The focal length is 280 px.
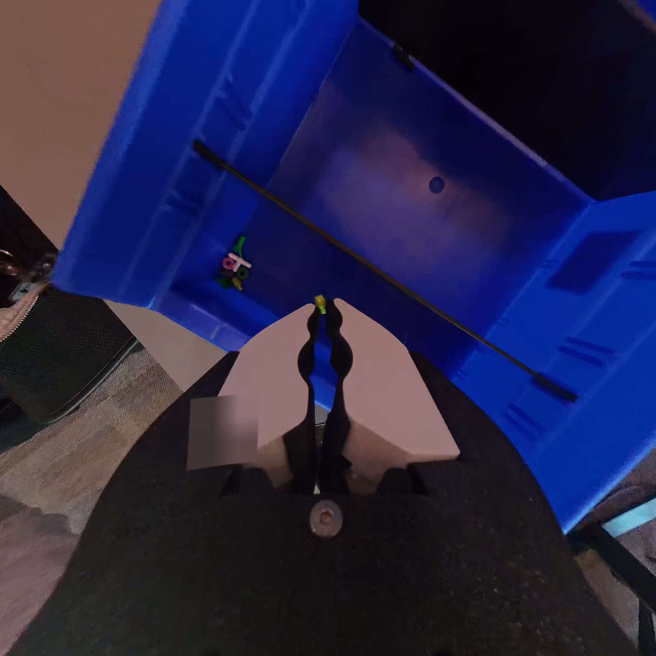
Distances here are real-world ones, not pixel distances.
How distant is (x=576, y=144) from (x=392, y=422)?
186 millimetres

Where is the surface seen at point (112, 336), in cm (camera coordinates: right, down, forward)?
(-20.7, 0.8, 26.4)

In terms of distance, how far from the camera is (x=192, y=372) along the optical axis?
21.2 cm

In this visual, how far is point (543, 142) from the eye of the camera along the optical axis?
0.522ft

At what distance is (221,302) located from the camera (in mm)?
164

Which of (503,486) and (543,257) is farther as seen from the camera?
(543,257)

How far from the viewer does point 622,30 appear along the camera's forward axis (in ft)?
0.32

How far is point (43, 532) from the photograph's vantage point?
0.791 ft

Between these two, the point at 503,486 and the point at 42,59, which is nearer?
the point at 503,486

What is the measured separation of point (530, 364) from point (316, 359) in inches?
4.91

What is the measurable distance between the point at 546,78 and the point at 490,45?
1.17 inches

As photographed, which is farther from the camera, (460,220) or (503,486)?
(460,220)

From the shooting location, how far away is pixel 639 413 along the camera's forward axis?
107 millimetres

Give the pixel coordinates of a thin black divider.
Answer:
(372, 270)

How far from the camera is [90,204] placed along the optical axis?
0.09 metres

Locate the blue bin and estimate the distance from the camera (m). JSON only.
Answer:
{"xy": [220, 106], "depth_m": 0.105}

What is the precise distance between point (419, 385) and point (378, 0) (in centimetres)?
19.5

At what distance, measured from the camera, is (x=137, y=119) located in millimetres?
81

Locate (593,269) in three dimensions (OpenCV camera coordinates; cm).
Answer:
(14.8, -3.3, 15.3)
